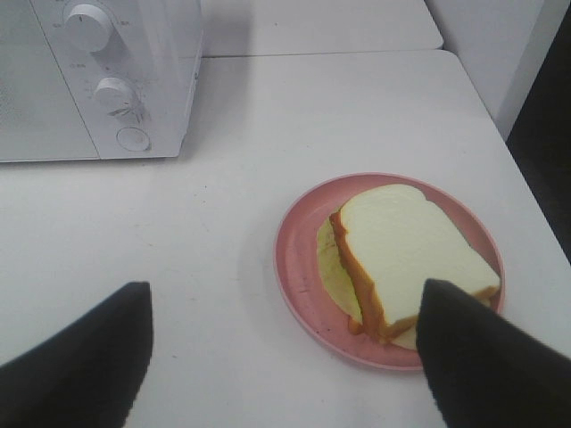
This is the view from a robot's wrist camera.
how far is the button located at 131,138 away from the gripper tips
I need it in mm. Number only.
433
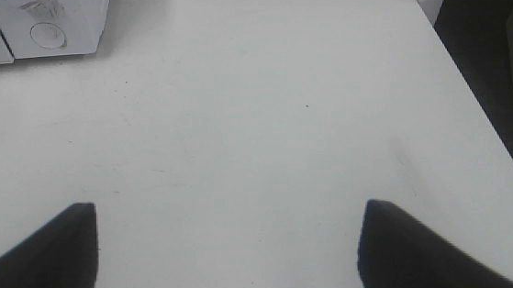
how far is the button located at 48,36 away from the gripper tips
I need it in mm. Number only.
445
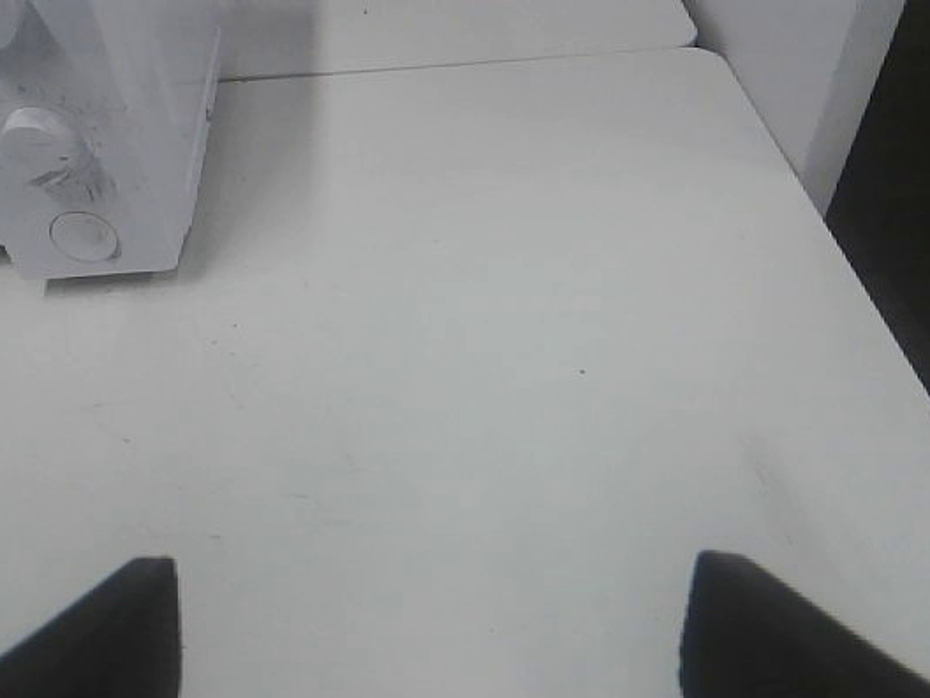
how far is the microwave located at 37,127 away from the gripper tips
I need it in mm. Number only.
400
